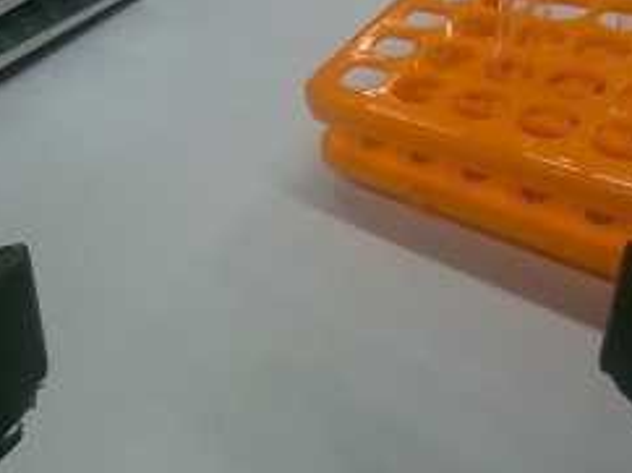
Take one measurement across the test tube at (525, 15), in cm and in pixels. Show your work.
Real size ≈ 1.8 cm
Edges: (498, 11), (547, 19)
Apparent size = √((547 - 498)² + (19 - 11)²) = 50 px
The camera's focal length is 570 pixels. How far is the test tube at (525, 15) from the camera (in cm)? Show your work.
Distance from the camera = focal length · real size / apparent size = 570 · 1.8 / 50 = 20.5 cm
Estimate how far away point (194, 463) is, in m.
0.17
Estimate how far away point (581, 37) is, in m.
0.20
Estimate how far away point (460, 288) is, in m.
0.20
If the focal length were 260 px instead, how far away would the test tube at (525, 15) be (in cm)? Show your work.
Distance from the camera = focal length · real size / apparent size = 260 · 1.8 / 50 = 9.4 cm
